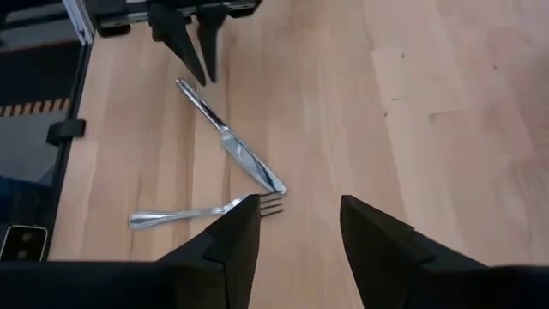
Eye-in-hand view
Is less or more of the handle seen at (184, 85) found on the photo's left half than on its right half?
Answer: more
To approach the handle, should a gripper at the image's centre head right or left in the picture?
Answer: left
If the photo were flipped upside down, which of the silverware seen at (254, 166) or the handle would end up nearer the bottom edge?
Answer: the handle
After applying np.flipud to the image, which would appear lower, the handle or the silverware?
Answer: the handle
